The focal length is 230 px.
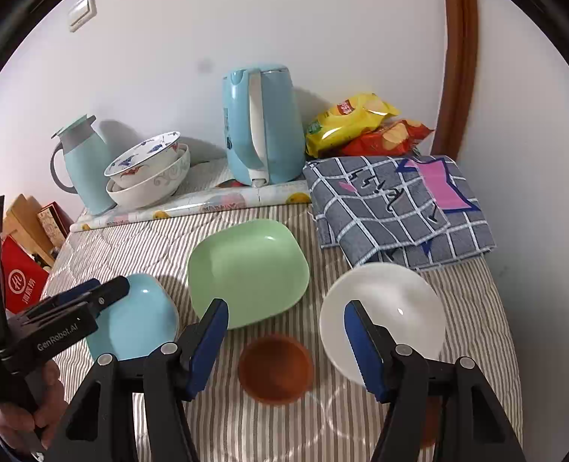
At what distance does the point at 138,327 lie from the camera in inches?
9.38

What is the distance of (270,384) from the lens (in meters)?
0.181

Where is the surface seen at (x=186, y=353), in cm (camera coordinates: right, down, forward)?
(-3.5, 4.3, 6.9)

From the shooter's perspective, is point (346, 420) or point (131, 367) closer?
point (131, 367)

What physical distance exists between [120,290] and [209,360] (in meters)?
0.128

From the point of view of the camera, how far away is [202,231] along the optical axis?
352mm

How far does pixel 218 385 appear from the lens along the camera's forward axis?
7.79 inches

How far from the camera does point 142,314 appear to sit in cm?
24.7

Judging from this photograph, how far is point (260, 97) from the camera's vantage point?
29.1cm

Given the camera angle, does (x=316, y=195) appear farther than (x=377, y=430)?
Yes

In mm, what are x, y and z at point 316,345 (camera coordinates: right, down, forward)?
(34, 121, 222)

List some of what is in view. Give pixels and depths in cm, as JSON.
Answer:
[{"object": "small brown bowl", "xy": [276, 368], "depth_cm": 19.5}, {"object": "white bowl", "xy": [391, 312], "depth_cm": 21.1}, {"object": "green plate", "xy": [248, 272], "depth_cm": 29.3}]

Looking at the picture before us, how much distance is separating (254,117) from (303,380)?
330 millimetres

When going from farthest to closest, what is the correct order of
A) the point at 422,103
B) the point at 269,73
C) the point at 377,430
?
the point at 422,103
the point at 269,73
the point at 377,430

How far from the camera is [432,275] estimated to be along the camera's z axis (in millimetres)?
258

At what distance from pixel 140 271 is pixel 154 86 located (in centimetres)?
38.7

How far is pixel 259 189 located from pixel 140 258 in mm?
228

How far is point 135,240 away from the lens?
35.9 centimetres
